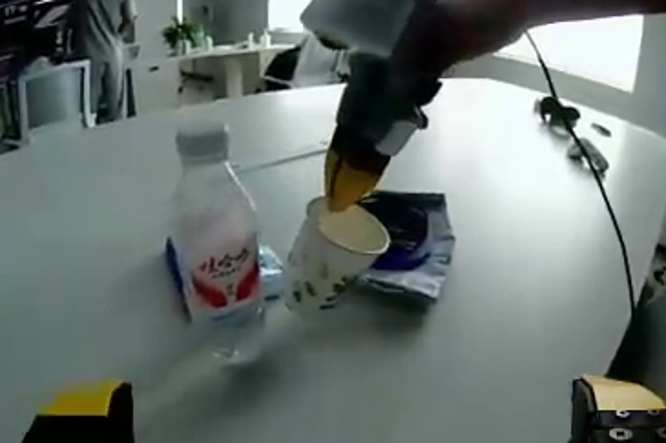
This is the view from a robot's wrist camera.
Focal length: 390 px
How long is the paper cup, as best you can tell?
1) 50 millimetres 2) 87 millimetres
2
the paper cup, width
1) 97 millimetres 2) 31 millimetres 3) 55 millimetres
3
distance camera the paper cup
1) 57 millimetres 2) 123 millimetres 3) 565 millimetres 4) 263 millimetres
4
